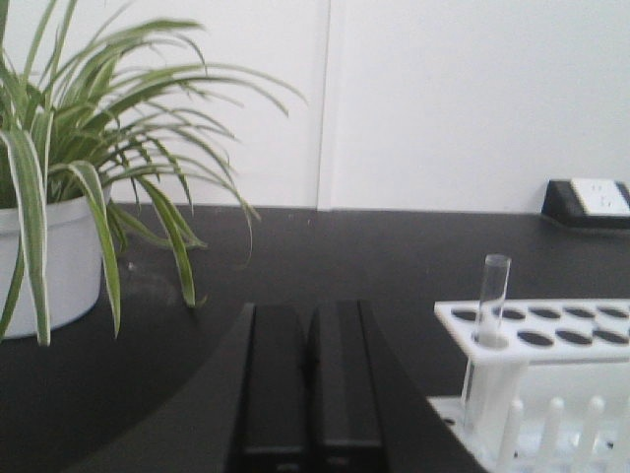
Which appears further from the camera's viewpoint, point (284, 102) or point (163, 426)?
point (284, 102)

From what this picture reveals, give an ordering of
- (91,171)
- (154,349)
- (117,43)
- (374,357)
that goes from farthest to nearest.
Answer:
(117,43) → (154,349) → (91,171) → (374,357)

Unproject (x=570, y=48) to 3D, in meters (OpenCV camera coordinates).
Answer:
(0.463, -0.291, 0.861)

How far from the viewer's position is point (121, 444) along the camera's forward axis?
0.07m

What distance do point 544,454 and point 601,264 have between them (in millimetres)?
485

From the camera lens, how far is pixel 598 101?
896 millimetres

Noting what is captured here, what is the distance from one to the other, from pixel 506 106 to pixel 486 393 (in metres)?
0.67

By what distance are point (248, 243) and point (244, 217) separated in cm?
11.9

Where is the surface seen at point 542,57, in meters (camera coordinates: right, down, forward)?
(0.415, -0.275, 0.861)

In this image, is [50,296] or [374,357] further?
[50,296]

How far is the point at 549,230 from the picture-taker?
85.9cm

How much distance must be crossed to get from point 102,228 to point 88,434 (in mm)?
145

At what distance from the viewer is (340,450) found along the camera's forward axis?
71 millimetres

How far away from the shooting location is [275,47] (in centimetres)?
80.7

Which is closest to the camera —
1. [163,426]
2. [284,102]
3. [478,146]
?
[163,426]

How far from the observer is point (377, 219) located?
0.85 m

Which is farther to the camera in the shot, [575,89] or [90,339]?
[575,89]

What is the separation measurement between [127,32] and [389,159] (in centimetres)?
50.0

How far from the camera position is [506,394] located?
330mm

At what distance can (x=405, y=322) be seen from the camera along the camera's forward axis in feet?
1.71

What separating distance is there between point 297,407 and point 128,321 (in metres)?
0.45

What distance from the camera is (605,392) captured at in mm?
351

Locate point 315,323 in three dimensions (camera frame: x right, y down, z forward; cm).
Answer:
(0.2, 2.3, 10.4)
